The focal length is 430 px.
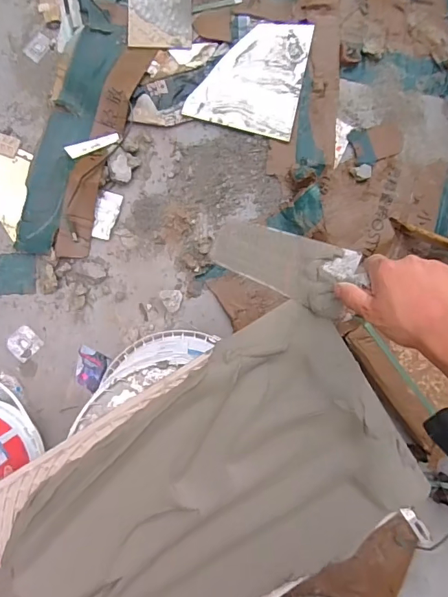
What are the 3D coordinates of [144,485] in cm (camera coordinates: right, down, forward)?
(-9.4, 21.9, 50.2)

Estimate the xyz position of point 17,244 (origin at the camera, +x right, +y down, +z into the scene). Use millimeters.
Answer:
(-440, -115, 910)

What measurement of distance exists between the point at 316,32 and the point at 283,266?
0.670 metres

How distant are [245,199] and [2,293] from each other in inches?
21.94

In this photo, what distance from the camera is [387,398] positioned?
0.892 meters

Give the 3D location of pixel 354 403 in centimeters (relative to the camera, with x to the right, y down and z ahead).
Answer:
(16.1, 13.0, 52.8)

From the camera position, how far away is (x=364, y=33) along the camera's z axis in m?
0.947

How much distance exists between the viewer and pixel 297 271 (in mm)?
537

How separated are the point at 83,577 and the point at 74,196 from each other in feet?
2.208

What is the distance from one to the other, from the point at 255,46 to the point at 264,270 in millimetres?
625

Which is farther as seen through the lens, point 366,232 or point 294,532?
point 366,232

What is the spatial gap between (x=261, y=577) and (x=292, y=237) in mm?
419

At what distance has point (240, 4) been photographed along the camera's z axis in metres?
0.917

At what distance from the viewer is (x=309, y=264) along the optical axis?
52.7 cm

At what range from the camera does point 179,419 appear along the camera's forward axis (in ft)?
1.642

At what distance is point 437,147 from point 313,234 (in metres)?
0.360

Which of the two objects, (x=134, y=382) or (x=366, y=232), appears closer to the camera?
(x=134, y=382)

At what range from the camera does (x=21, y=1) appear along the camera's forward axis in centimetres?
92.9

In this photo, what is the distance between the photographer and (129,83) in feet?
2.943

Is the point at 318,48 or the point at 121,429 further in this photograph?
the point at 318,48

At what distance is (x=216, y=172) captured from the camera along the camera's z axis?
3.059 ft
